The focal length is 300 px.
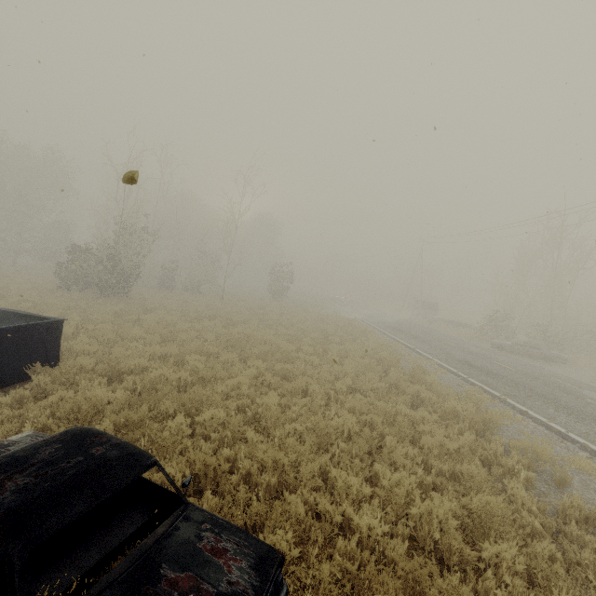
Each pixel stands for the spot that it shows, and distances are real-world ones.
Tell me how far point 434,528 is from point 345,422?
260 centimetres

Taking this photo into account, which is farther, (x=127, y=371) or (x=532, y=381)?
(x=532, y=381)

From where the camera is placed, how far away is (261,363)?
9.81m

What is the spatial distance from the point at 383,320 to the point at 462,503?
25262 millimetres

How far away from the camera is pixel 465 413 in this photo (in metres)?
7.84

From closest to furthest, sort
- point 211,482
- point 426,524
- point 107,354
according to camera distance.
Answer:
point 426,524 < point 211,482 < point 107,354

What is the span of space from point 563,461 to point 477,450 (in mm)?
2246

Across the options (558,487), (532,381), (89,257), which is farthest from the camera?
(89,257)

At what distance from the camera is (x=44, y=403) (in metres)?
5.92

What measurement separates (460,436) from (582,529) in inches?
88.5

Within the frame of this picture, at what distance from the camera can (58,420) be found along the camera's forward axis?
5629 mm

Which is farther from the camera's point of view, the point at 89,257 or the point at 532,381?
the point at 89,257

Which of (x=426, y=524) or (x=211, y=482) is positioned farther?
(x=211, y=482)

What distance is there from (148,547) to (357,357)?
11085mm

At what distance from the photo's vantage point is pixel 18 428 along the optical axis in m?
5.20

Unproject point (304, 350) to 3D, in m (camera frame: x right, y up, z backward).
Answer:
(0.31, -2.30, -13.05)

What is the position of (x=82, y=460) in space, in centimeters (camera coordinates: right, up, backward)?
(-221, -167, -306)

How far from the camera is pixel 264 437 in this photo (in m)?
6.37

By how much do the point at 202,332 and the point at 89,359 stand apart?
576 cm

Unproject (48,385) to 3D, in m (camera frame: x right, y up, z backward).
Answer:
(-5.54, -1.94, -6.63)

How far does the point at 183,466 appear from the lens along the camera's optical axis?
4695 millimetres
